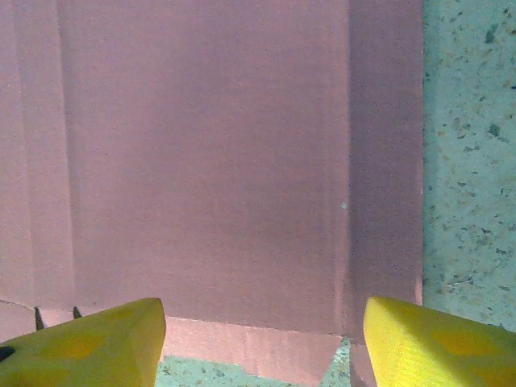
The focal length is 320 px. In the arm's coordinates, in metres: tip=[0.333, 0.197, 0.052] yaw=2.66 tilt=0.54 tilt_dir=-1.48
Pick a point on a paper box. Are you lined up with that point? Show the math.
Paper box: pixel (212, 157)
Spot straight below the gripper: (293, 278)
Gap right in the image ≈ -0.035 m
Gap up in the image ≈ 0.053 m
Image right, in the arm's axes = (cos(yaw), sin(yaw)) = (cos(2.66), sin(2.66)) = (-0.886, 0.463)
Image up, in the arm's axes = (-sin(yaw), cos(yaw)) = (-0.463, -0.886)
Move = gap right * image right + gap up * image up = -0.035 * (-0.886, 0.463) + 0.053 * (-0.463, -0.886) = (0.006, -0.063) m
Target = tip + move = (0.333, 0.197) + (0.006, -0.063) = (0.339, 0.134) m
Distance to move = sqrt(0.006^2 + (-0.063)^2) = 0.063 m
Lined up (within 0.02 m)? 0.063 >= 0.02, so no
